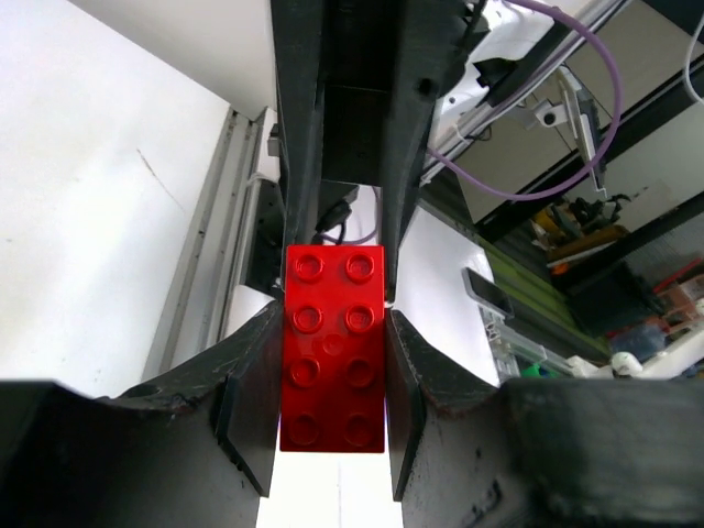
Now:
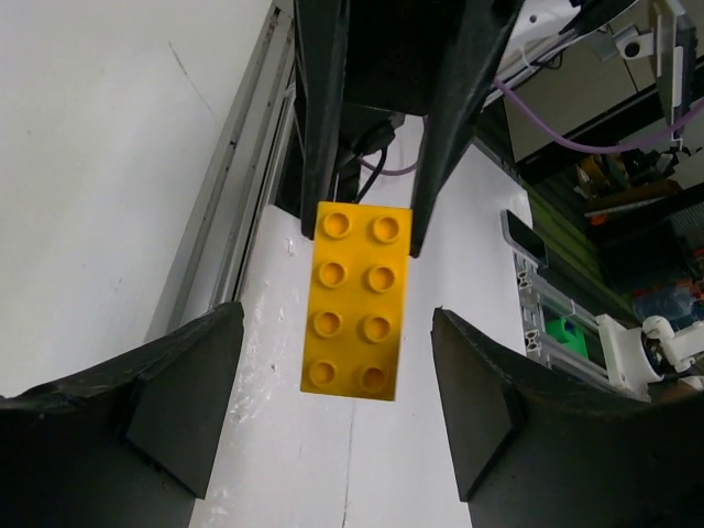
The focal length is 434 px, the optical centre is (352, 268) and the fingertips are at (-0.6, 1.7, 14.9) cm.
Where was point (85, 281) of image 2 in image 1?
[65, 374]
